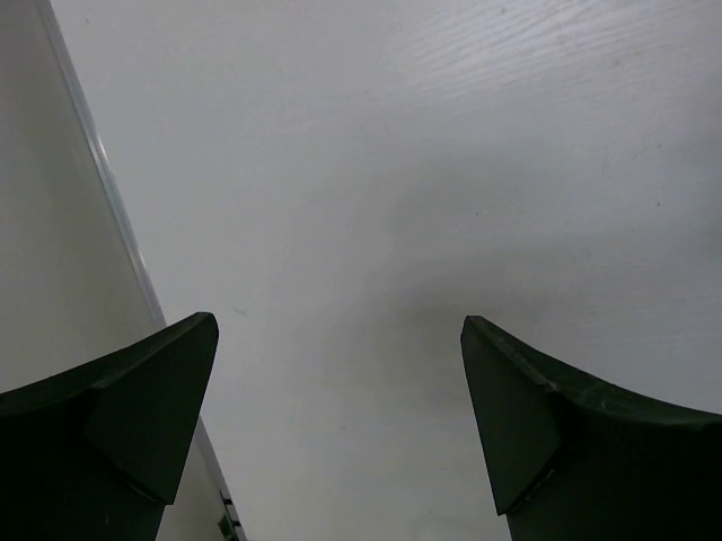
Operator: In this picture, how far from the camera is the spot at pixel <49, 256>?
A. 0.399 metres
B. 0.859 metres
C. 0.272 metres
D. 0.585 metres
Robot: A.
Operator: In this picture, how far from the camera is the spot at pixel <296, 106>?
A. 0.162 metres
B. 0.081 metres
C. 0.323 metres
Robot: C.
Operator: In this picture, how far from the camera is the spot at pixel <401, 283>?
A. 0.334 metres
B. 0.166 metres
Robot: A.
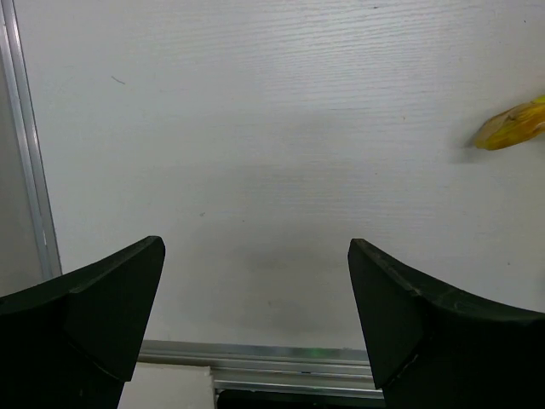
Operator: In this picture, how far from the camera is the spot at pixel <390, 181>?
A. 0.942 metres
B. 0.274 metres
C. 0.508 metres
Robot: B.
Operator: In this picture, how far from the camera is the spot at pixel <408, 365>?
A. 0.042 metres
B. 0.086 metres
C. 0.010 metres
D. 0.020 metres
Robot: B.
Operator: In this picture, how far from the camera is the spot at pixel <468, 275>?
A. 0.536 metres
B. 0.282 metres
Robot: B.
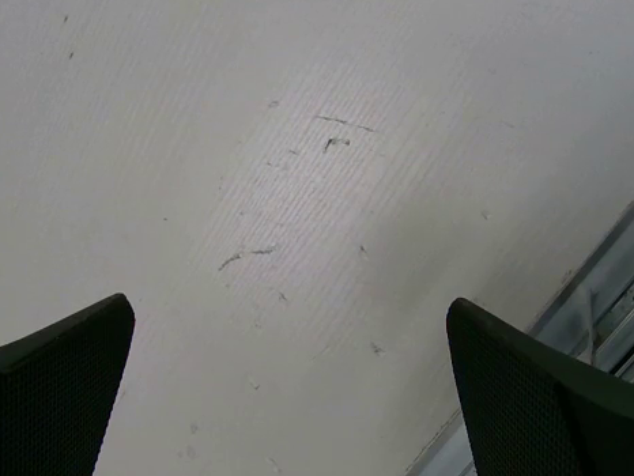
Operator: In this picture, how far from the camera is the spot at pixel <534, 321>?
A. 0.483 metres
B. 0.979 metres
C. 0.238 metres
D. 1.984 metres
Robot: C.
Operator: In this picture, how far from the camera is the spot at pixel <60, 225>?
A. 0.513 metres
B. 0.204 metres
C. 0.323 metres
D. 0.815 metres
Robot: C.
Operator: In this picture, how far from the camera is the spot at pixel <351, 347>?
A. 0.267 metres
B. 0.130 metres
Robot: A.
